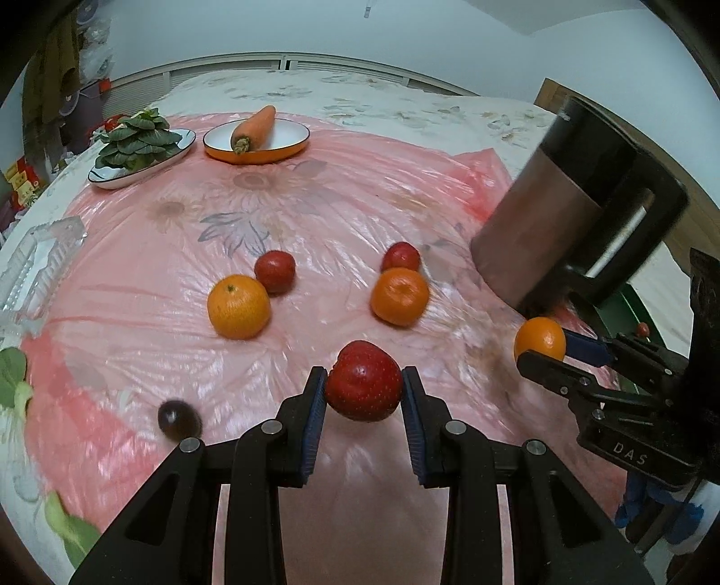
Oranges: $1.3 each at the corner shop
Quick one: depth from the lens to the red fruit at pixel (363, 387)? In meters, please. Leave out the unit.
0.099
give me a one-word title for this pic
Gripping
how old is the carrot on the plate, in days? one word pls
Unknown
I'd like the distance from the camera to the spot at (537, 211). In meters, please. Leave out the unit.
0.222
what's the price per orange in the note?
Each orange costs $1.3.
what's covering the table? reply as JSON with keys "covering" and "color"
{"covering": "thin plastic sheet", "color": "translucent red/pink"}
